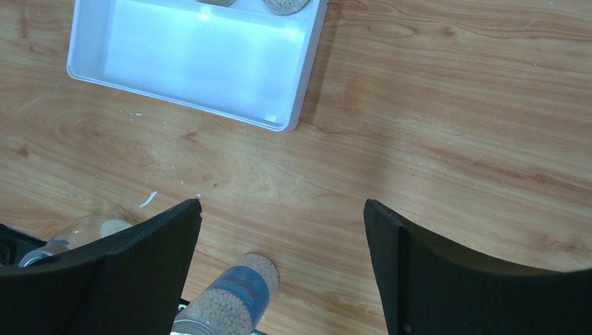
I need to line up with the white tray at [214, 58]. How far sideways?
Left 8.3 centimetres
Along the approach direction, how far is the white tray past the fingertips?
22.8 centimetres
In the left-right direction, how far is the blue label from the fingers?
Left 4.4 centimetres
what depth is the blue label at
28.0 centimetres
